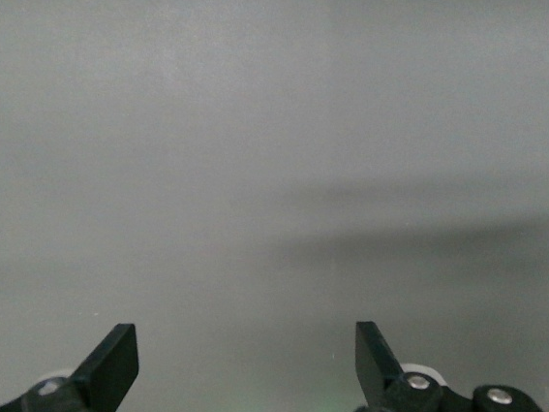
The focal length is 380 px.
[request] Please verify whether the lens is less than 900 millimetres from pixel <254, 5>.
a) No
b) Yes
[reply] b
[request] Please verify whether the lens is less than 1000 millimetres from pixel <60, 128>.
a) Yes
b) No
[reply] a
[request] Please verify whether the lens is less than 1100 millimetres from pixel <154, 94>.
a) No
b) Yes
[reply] b
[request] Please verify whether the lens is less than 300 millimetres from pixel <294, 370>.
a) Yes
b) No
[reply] b
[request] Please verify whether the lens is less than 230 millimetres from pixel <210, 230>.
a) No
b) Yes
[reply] a
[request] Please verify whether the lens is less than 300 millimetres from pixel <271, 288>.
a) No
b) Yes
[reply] a
